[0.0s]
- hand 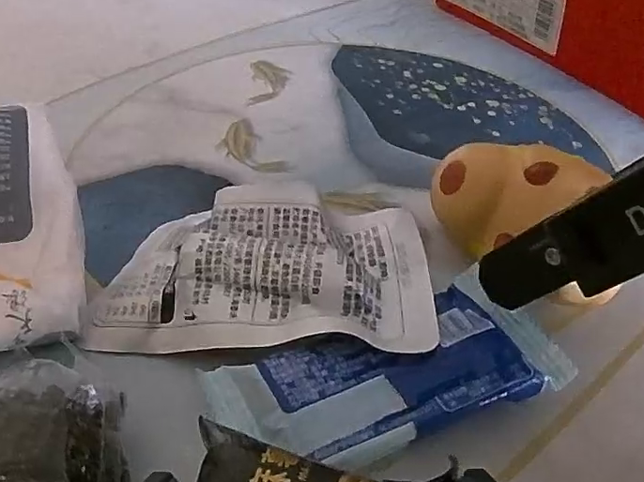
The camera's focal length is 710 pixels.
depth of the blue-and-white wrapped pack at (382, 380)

approximately 18.9 cm

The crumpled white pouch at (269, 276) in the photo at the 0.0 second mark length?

approximately 10.3 cm

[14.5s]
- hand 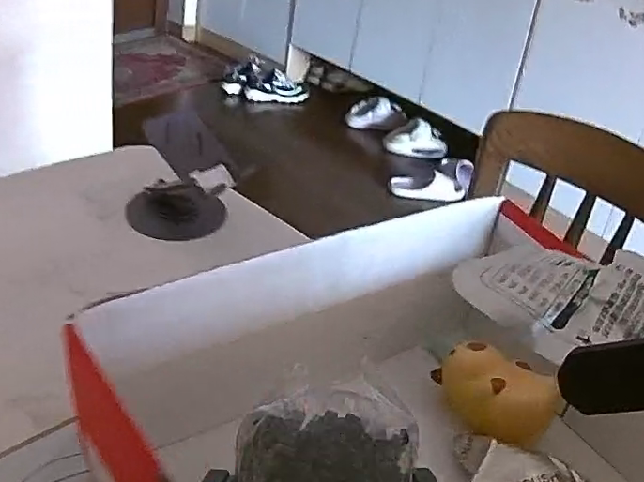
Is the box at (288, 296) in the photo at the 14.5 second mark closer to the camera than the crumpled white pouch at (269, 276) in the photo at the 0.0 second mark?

no

